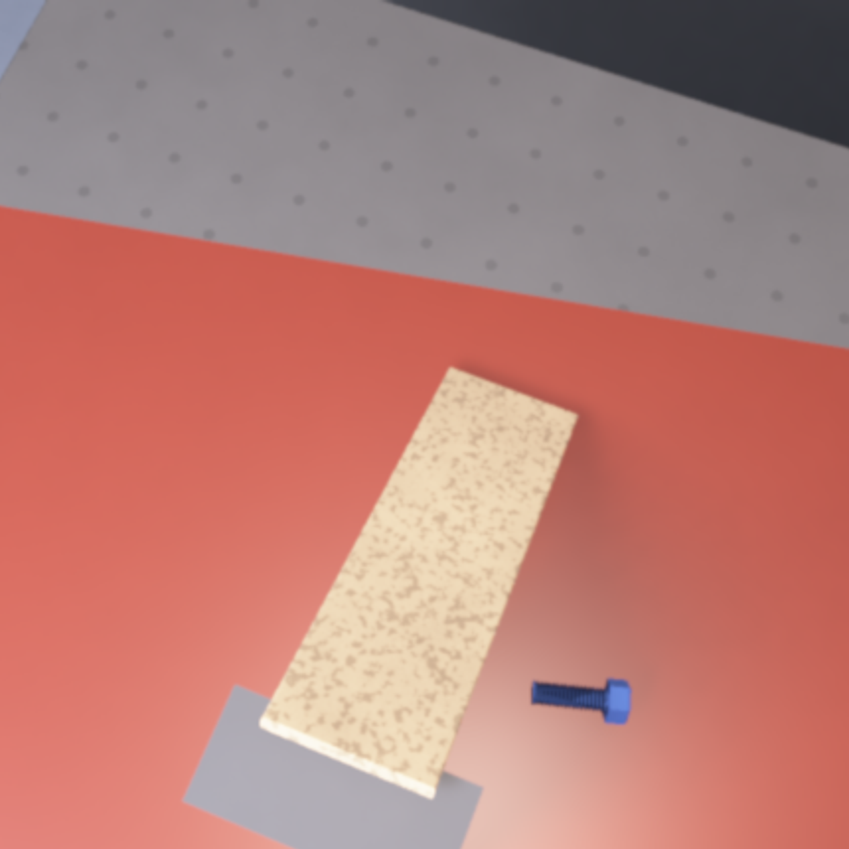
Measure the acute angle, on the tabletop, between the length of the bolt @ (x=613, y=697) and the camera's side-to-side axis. 6 deg
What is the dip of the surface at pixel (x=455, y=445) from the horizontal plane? 28 deg
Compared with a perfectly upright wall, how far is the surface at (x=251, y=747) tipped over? 90 deg
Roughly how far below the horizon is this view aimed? 69 deg
